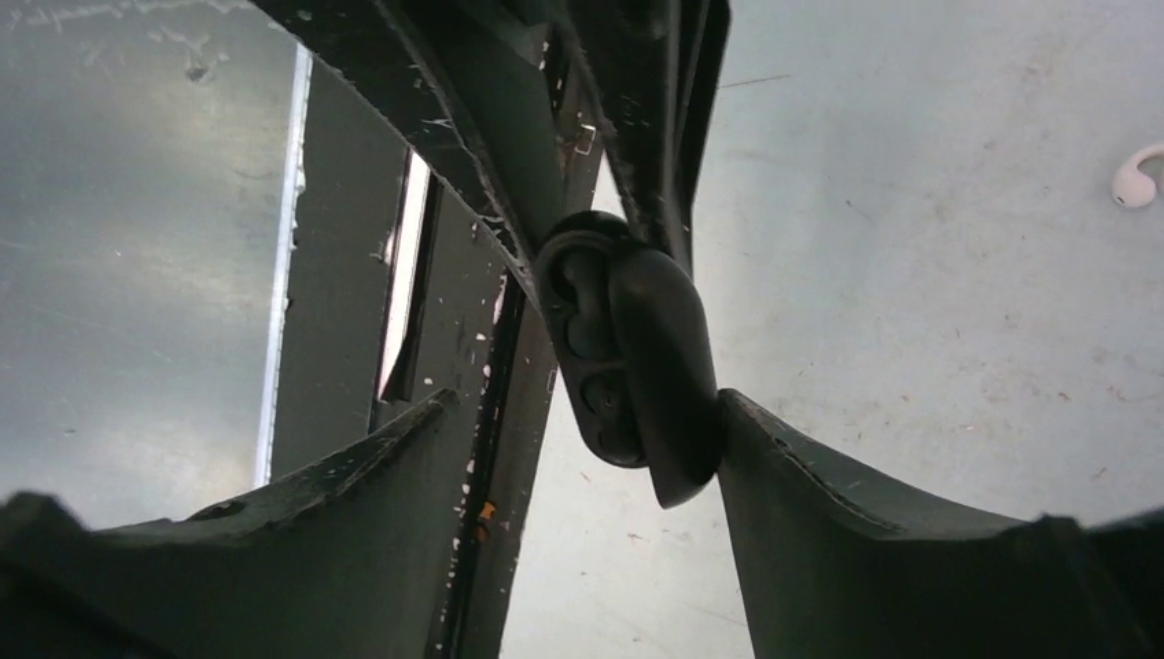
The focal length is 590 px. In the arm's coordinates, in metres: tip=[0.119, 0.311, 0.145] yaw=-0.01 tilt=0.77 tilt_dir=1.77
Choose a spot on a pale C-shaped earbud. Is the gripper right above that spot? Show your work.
Pale C-shaped earbud: pixel (1133, 186)
Spot straight below the gripper: (583, 401)
Gap right in the picture ≈ 0.190 m
Gap up in the picture ≈ 0.060 m
Picture right, in the arm's axes = (cos(yaw), sin(yaw)) = (cos(-0.01), sin(-0.01)) = (1.000, -0.010)
Picture up, in the arm's axes = (-sin(yaw), cos(yaw)) = (0.010, 1.000)
Move = gap right * picture right + gap up * picture up = 0.190 * (1.000, -0.010) + 0.060 * (0.010, 1.000) = (0.191, 0.058) m
New position = tip + move = (0.119, 0.311) + (0.191, 0.058) = (0.310, 0.369) m
Length of the move = sqrt(0.191^2 + 0.058^2) = 0.200 m
Lined up (within 0.02 m)? 0.200 >= 0.02, so no
